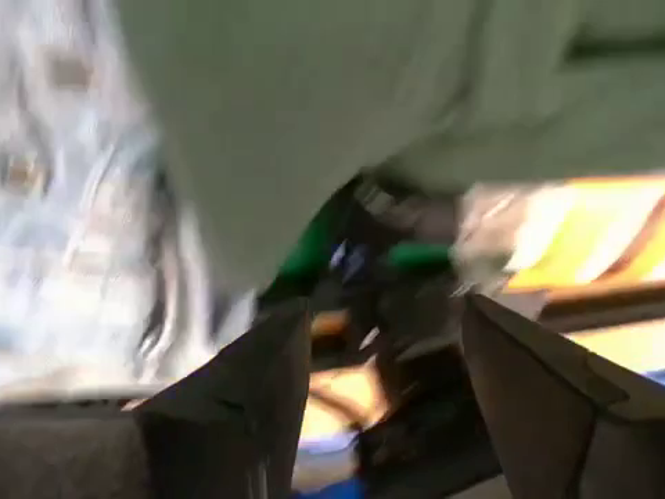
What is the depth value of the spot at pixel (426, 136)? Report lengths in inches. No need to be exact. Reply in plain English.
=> The spot at pixel (426, 136) has a depth from the camera of 7 in.
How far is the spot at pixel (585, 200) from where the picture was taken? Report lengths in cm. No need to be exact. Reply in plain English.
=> The camera sees the spot at pixel (585, 200) at a depth of 19 cm.
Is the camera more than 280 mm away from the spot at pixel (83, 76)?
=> no
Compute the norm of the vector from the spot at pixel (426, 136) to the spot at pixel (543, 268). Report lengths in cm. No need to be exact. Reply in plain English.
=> The distance separating the spot at pixel (426, 136) and the spot at pixel (543, 268) is roughly 10 cm.
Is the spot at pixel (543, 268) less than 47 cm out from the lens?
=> yes
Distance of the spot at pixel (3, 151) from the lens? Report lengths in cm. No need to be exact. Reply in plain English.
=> The depth of the spot at pixel (3, 151) is 13 cm.
